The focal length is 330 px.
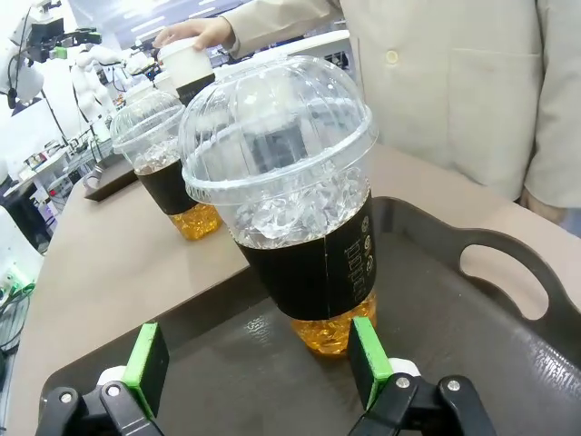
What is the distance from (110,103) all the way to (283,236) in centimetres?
319.2

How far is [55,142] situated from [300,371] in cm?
275.2

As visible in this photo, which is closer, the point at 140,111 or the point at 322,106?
the point at 322,106

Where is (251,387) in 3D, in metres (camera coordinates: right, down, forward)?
(-0.027, 0.113, 0.210)

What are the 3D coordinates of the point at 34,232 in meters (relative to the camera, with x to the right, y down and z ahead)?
(-2.377, 0.055, 2.392)

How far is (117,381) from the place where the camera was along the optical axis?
3.16 inches

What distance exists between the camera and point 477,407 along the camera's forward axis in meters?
0.069

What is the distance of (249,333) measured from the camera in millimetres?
250

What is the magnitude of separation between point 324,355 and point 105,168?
85.5 centimetres

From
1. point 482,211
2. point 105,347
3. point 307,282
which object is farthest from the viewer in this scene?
point 482,211

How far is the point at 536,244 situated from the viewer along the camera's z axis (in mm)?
226

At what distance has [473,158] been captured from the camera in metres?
0.387

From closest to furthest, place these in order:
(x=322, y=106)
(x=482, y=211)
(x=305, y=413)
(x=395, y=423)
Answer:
(x=395, y=423) → (x=322, y=106) → (x=305, y=413) → (x=482, y=211)

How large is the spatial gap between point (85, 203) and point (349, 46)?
6.551 feet

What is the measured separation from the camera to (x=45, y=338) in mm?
317

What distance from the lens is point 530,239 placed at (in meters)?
0.233

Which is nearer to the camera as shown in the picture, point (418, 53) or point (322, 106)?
point (322, 106)

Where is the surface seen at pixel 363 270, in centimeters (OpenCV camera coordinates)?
(3.7, 2.3, 16.4)

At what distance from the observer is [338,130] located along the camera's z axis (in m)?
0.108

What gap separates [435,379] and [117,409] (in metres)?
0.178

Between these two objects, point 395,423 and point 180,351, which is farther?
point 180,351

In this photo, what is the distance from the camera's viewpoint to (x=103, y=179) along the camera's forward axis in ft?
2.456

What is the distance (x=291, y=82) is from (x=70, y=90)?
9.688ft
